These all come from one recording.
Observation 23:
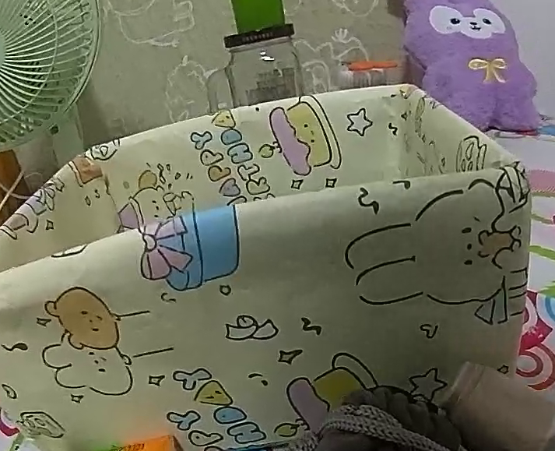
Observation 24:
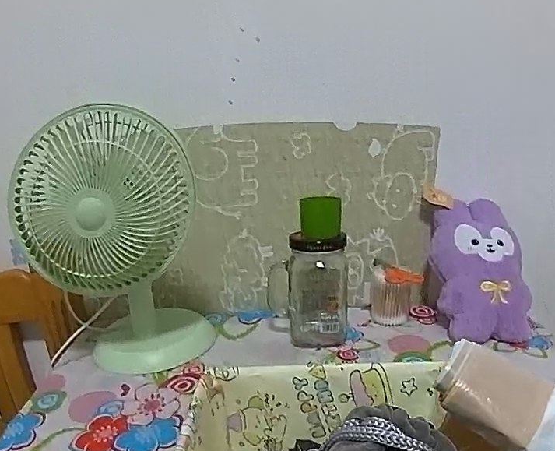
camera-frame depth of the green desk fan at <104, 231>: 48 centimeters
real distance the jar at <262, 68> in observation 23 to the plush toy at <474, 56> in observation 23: 23 centimeters
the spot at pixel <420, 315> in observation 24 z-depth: 68 centimeters
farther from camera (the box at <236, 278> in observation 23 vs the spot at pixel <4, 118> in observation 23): the spot at pixel <4, 118> in observation 23
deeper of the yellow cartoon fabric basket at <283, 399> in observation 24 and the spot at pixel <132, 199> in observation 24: the spot at pixel <132, 199> in observation 24
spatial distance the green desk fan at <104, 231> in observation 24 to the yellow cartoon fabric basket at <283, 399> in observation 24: 26 centimeters
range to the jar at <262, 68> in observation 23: 47 centimeters
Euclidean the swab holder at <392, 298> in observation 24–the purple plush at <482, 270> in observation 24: 13 centimeters
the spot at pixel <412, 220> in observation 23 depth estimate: 12 centimeters
